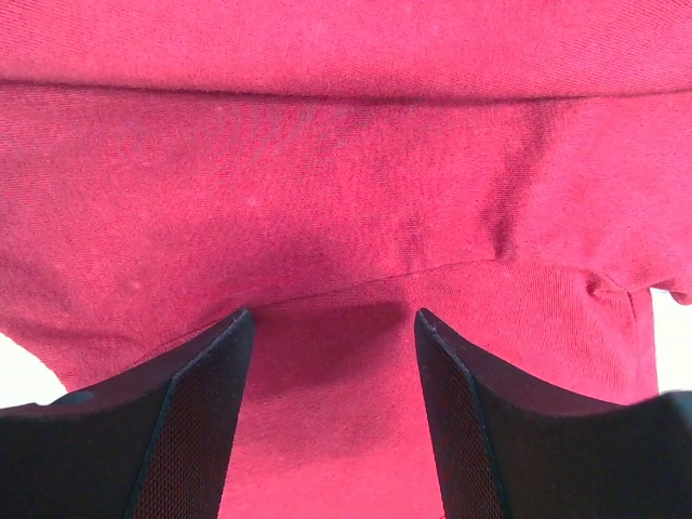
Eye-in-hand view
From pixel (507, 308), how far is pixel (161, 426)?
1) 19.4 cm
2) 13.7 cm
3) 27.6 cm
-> 2
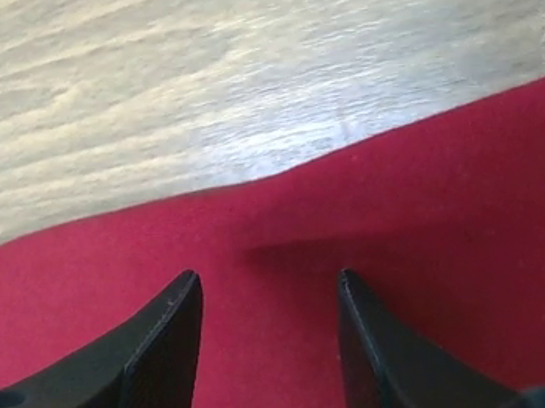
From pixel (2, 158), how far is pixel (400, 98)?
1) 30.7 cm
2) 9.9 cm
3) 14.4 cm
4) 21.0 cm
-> 3
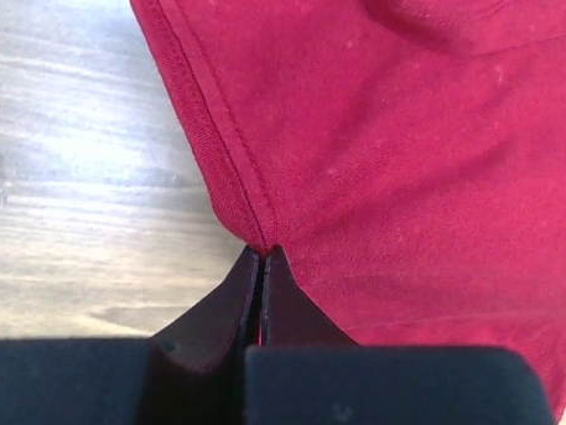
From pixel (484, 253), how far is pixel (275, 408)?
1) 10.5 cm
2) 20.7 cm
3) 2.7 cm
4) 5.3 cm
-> 2
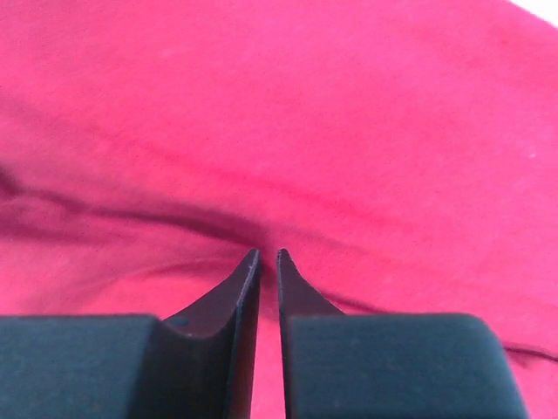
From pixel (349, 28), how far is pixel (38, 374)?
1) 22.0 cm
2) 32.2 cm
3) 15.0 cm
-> 3
